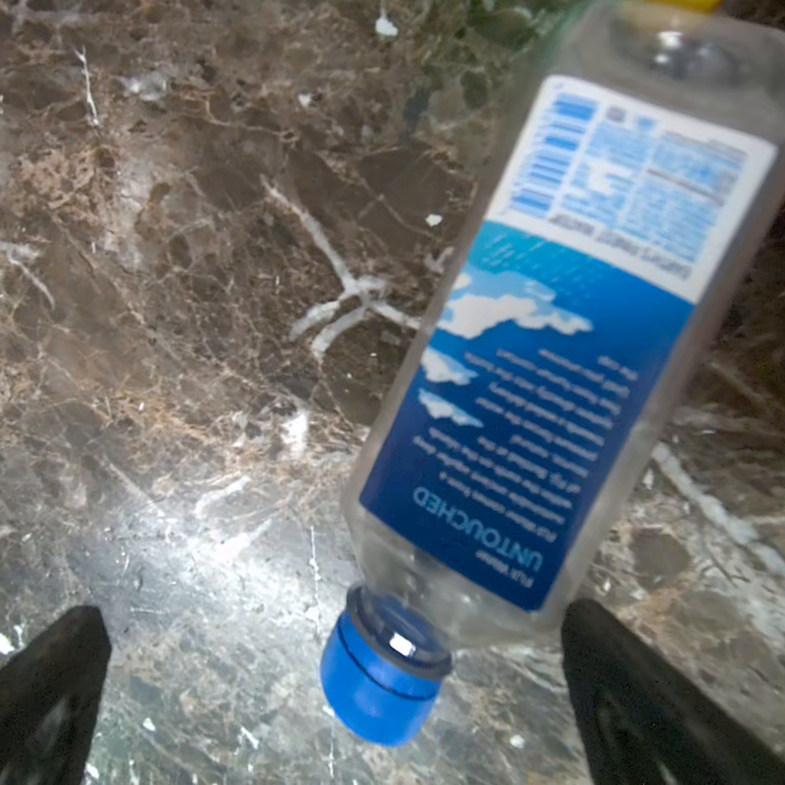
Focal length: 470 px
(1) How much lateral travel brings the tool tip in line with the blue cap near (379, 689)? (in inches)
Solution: Right 0.5 inches
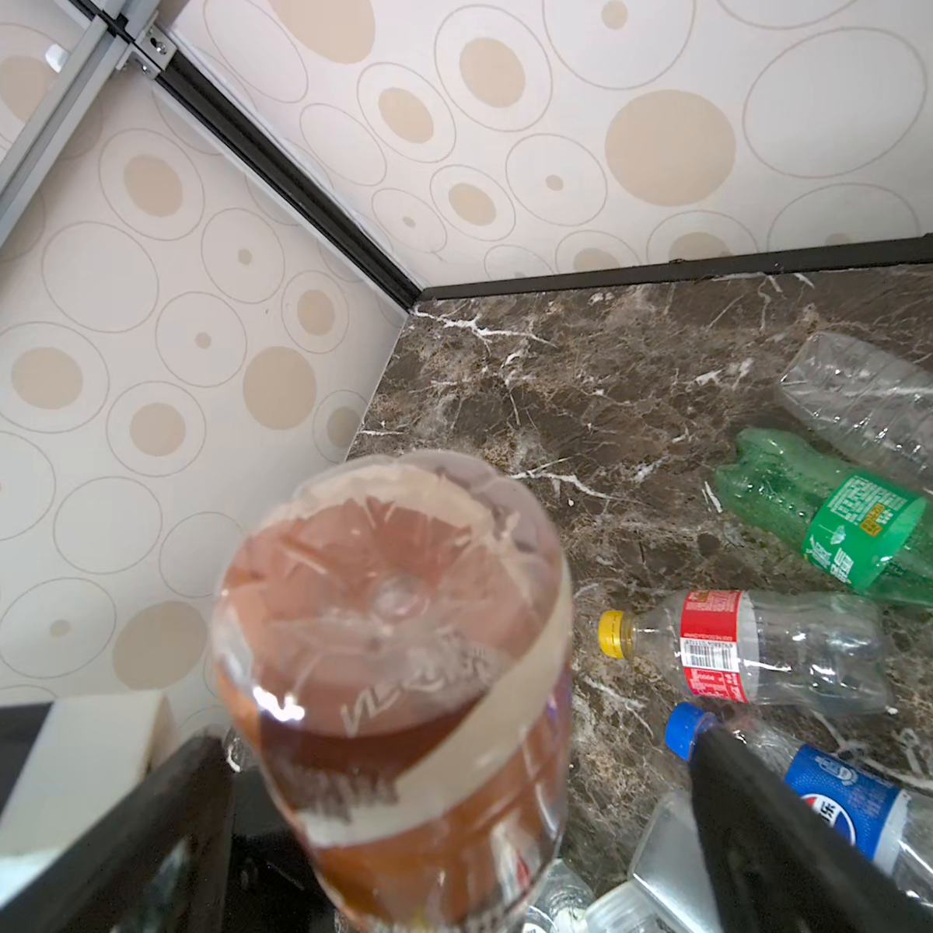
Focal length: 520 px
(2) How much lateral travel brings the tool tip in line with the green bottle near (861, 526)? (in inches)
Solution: Right 8.8 inches
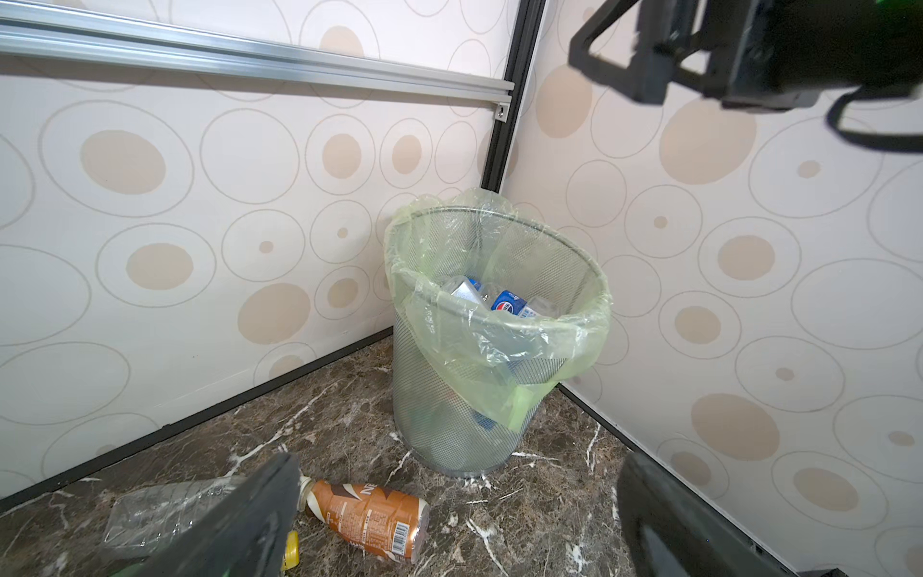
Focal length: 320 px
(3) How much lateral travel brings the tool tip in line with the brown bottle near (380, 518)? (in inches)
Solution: Left 3.2 inches
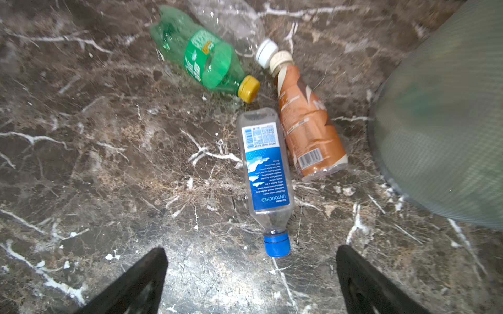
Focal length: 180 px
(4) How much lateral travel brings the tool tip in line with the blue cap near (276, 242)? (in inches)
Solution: Right 1.2 inches
